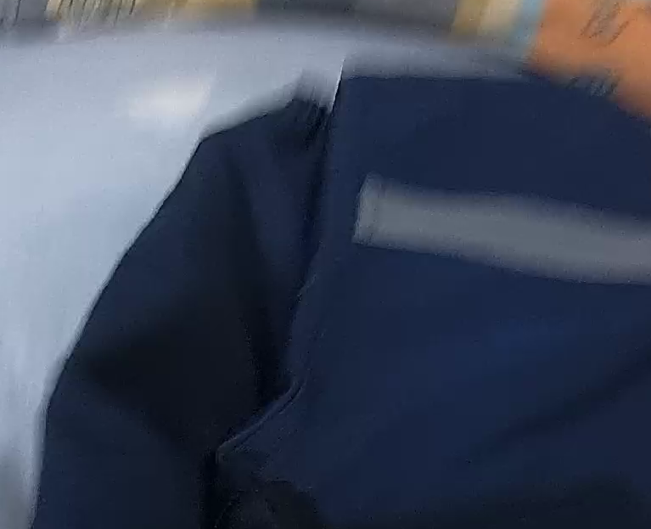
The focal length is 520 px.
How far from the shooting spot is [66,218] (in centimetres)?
24.9

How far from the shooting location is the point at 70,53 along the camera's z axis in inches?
19.31

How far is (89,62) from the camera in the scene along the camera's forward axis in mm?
458

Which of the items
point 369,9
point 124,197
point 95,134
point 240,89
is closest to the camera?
point 124,197

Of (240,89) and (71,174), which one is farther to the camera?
(240,89)

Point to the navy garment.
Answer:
(522, 372)

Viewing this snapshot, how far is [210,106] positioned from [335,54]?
0.556 feet

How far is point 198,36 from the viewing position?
0.514 m

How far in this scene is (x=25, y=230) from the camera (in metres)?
0.241

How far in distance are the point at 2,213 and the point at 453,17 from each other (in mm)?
485

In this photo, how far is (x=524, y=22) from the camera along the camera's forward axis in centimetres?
49.9

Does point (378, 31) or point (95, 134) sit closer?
point (95, 134)

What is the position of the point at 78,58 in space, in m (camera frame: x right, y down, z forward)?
(-0.242, -0.228, 0.474)

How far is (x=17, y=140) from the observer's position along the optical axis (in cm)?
32.8

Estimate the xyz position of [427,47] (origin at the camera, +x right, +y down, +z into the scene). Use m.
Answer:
(0.118, -0.236, 0.527)

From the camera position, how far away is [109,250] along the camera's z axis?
9.07 inches

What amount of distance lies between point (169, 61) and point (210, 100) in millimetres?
118

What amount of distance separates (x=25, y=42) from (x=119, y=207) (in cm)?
47.7
